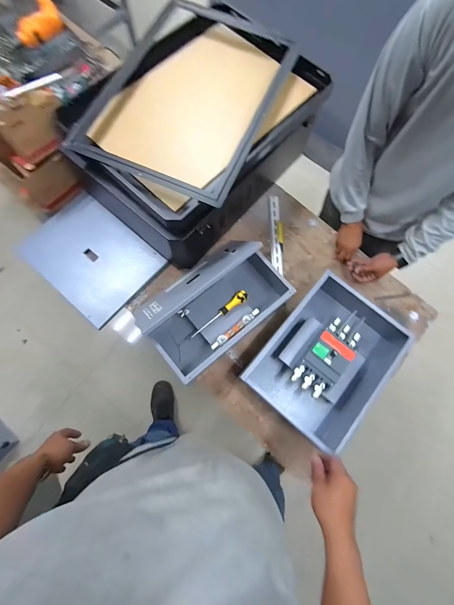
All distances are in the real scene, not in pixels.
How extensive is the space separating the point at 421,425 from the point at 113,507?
7.114ft

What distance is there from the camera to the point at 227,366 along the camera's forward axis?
82.3 cm

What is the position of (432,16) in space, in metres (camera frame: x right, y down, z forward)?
(0.352, -0.490, 0.460)

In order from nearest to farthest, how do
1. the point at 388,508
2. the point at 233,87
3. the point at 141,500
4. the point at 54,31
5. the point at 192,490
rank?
the point at 141,500
the point at 192,490
the point at 233,87
the point at 54,31
the point at 388,508

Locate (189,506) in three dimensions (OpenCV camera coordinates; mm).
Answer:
(-44, 240, 316)

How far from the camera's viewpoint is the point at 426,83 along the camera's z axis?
1.749 ft

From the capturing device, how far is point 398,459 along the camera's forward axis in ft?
6.012

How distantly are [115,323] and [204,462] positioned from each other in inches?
53.42

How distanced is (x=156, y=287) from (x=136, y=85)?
58.3 cm

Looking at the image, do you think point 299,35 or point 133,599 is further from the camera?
point 299,35

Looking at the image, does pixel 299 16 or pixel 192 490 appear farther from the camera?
pixel 299 16

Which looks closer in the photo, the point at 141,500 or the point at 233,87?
the point at 141,500

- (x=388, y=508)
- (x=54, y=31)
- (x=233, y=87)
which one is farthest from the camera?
(x=388, y=508)

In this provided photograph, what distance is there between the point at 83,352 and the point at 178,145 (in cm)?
128.5

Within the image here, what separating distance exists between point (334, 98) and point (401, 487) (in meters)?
2.641

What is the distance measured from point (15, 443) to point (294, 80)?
6.075 feet

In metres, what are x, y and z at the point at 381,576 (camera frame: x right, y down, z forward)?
(0.976, 1.734, 1.698)

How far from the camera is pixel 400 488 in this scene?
1782 millimetres

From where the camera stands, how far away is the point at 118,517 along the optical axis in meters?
0.268

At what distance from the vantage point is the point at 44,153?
0.802 meters

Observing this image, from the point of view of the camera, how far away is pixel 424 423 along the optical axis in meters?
1.795

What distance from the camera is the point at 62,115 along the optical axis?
29.64 inches

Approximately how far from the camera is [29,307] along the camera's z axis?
5.041 ft
